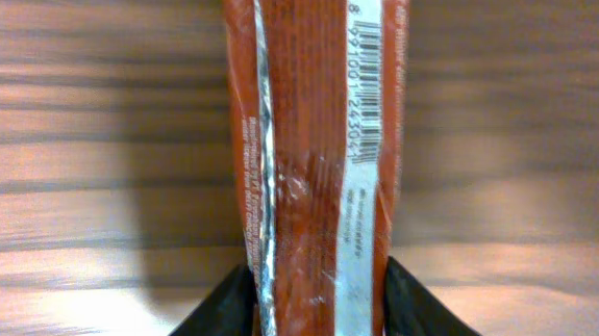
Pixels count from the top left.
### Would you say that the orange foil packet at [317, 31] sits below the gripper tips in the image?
no

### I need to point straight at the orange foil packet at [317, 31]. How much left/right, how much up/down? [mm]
right 2 mm, up 67 mm

